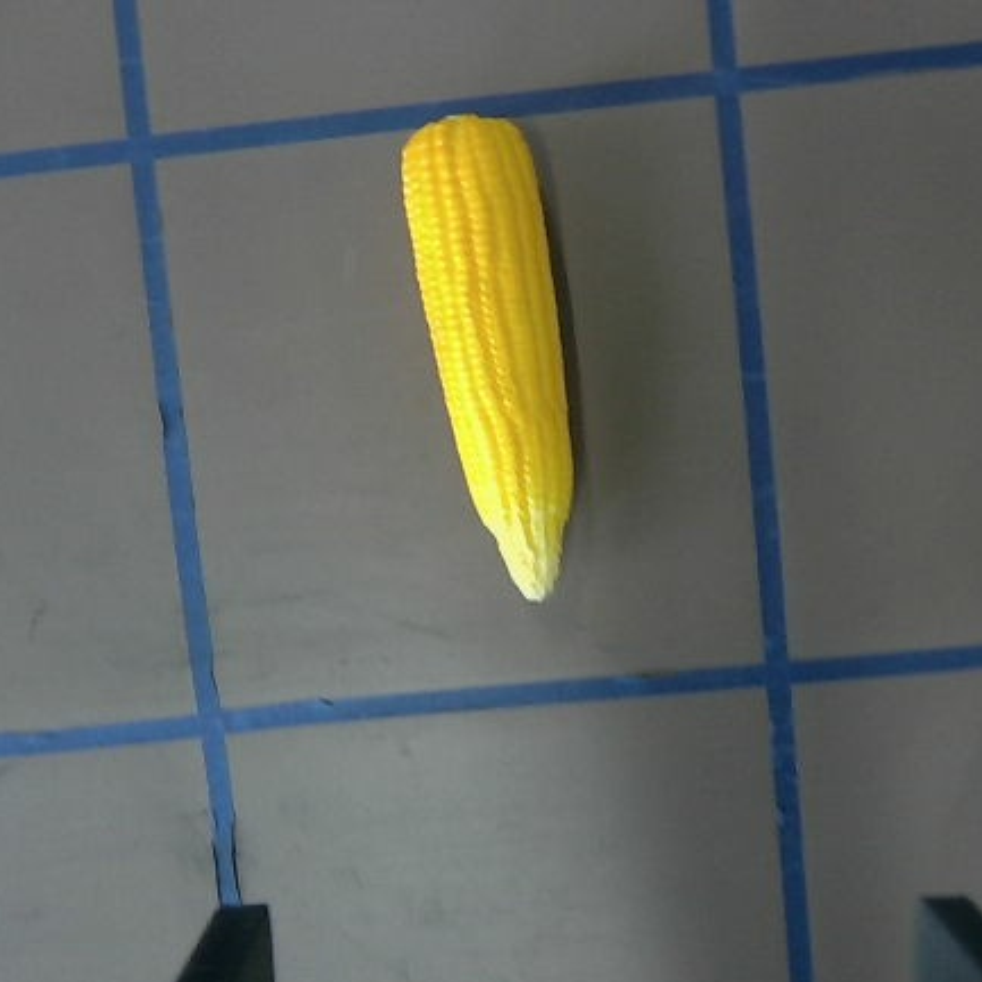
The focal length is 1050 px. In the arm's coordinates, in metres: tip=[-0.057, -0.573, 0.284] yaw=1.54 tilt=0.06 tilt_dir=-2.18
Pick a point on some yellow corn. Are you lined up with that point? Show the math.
Yellow corn: pixel (468, 180)
Going straight down, the gripper lands at: (569, 637)
Gap right in the image ≈ -0.036 m
Gap up in the image ≈ 0.175 m
Image right, in the arm's axes = (cos(yaw), sin(yaw)) = (cos(1.54), sin(1.54)) = (0.031, 1.000)
Image up, in the arm's axes = (-sin(yaw), cos(yaw)) = (-1.000, 0.031)
Move = gap right × image right + gap up × image up = -0.036 × (0.031, 1.000) + 0.175 × (-1.000, 0.031) = (-0.176, -0.031) m
Goal = tip + move = (-0.057, -0.573) + (-0.176, -0.031) = (-0.233, -0.604) m
Distance to move = √((-0.176)² + (-0.031)²) = 0.179 m
Lined up (within 0.02 m)? 0.179 ≥ 0.02, so no
